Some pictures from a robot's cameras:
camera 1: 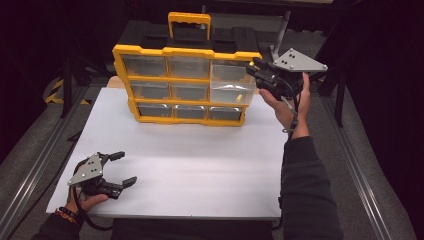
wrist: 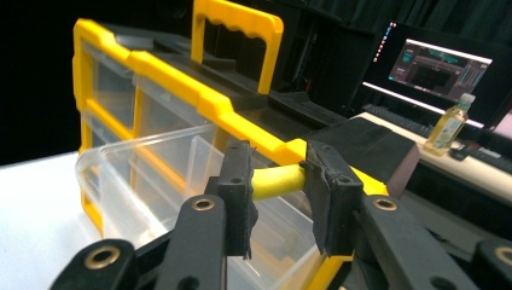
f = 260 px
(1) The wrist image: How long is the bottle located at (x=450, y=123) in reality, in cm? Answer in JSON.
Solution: {"value_cm": 24.9}
